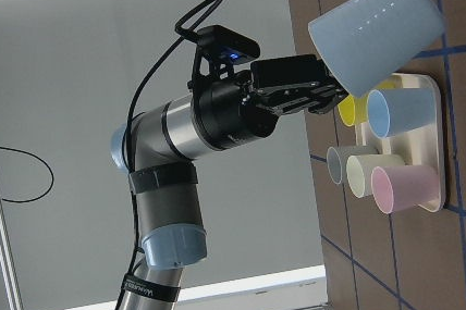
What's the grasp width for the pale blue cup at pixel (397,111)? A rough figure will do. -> Approx. 64 millimeters
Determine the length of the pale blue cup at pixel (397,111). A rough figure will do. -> Approx. 97 millimeters
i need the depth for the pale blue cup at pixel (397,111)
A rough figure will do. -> Approx. 747 millimeters
